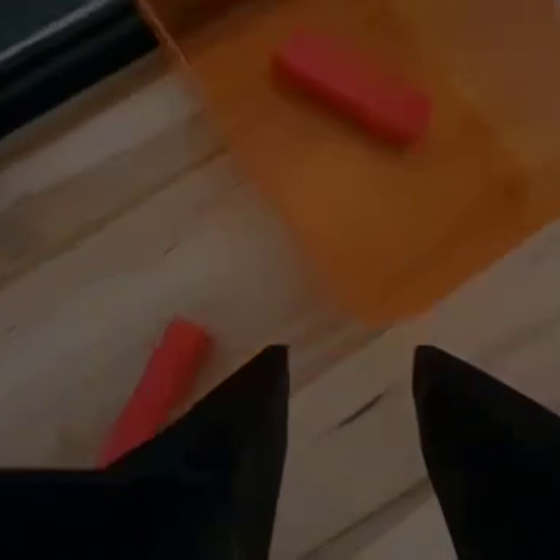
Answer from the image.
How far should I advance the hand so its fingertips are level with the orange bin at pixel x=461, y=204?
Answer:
approximately 13.7 cm
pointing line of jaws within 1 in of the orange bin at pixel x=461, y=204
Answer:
no
